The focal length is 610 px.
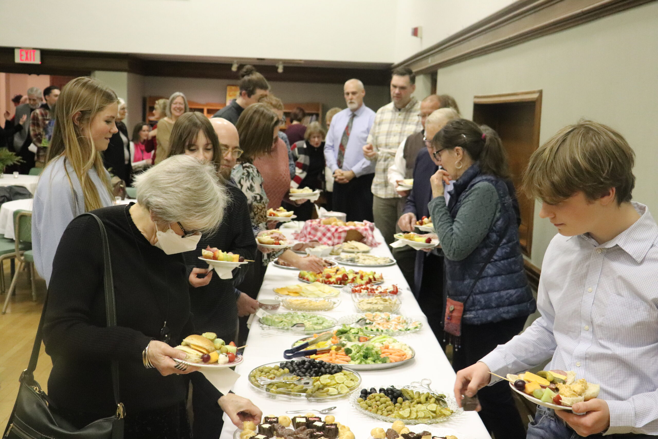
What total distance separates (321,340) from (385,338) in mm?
236

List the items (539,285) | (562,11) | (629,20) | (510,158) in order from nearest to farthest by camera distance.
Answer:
(539,285), (629,20), (562,11), (510,158)

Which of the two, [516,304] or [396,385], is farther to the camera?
[516,304]

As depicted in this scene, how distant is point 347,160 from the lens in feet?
20.8

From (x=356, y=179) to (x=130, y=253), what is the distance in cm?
470

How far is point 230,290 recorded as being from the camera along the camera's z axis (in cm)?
248

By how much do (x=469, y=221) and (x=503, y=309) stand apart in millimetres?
406

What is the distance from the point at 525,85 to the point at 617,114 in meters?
1.24

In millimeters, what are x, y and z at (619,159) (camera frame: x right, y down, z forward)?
(645, -134, 1360)

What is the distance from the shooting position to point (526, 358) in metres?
1.66

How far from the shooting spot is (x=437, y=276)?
390 centimetres

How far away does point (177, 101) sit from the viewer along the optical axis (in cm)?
691

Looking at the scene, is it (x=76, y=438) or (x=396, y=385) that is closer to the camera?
(x=76, y=438)

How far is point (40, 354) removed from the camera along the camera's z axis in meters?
4.46

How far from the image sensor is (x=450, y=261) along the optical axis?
2.73 meters

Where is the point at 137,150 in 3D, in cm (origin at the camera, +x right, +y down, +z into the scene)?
(-276, -100, 882)

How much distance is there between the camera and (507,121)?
15.0 feet

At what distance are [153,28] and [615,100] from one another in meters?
7.48

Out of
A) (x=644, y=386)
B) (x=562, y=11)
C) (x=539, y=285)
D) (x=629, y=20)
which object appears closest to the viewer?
(x=644, y=386)

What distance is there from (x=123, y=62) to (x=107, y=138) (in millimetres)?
7637

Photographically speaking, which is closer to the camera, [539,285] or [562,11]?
[539,285]

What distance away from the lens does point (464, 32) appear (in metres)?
4.84

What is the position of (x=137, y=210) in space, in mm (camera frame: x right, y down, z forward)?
(-521, -24, 1661)
